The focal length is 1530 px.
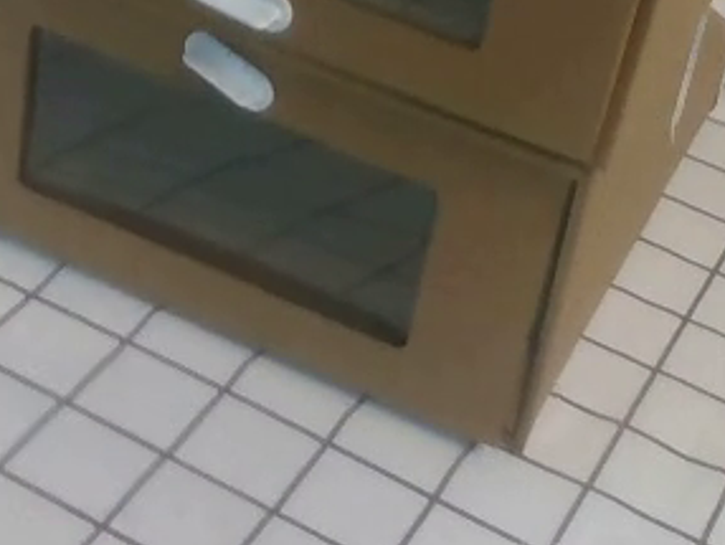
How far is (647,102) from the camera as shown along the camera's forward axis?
0.541 meters

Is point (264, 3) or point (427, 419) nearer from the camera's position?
point (264, 3)

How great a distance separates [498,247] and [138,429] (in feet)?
0.516

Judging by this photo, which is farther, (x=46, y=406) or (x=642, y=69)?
(x=46, y=406)

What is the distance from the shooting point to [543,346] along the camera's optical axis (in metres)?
0.557

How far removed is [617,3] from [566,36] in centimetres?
2.1

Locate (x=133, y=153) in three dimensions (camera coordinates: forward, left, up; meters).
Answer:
(0.602, 0.090, 0.047)

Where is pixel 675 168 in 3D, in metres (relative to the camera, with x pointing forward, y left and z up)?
(0.743, -0.153, 0.051)

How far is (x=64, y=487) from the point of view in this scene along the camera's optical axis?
566 millimetres

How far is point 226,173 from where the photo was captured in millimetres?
586

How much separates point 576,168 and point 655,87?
0.057 m

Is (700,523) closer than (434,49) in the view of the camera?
No

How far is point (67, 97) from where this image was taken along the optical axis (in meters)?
0.601

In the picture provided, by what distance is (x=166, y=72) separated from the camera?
56.7cm

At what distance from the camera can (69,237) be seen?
639 millimetres

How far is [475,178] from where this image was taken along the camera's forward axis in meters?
0.527

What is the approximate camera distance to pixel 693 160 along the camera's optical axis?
0.759m

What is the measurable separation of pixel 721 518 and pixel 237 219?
0.218 meters

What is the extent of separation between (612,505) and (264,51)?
0.711 ft

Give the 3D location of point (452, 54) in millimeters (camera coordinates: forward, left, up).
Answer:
(500, -30, 72)

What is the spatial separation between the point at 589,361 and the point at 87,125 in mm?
228
